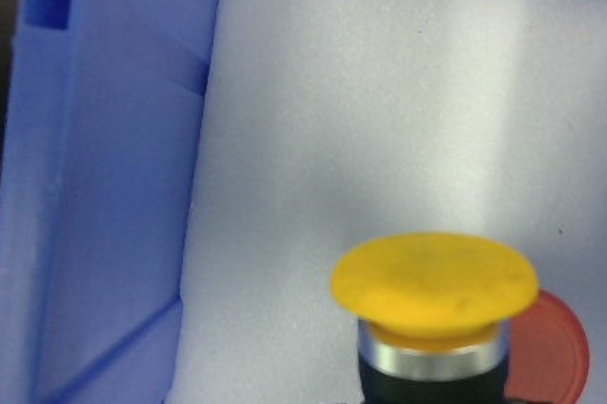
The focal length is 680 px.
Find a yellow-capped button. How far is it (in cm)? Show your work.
Location: (429, 284)
Endpoints: (331, 286), (538, 286)
Apparent size = 538 − 331 = 207 px
Physical size ≈ 4.3 cm
Depth = focal length × physical size ÷ apparent size = 680 × 4.3 ÷ 207 = 14.1 cm
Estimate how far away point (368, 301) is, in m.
0.13
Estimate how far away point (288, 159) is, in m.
0.24
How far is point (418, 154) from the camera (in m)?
0.24
